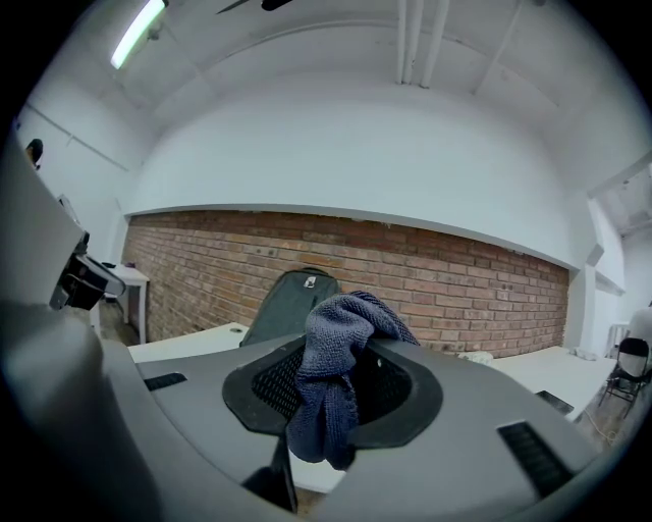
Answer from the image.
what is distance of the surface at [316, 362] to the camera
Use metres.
0.080 metres.
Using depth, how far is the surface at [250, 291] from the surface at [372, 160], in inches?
37.2 inches.
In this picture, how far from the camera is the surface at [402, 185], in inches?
24.8 inches.
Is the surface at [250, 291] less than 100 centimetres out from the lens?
Yes.
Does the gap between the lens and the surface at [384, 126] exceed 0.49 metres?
Yes.
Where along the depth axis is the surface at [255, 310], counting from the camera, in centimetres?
77.8 centimetres.
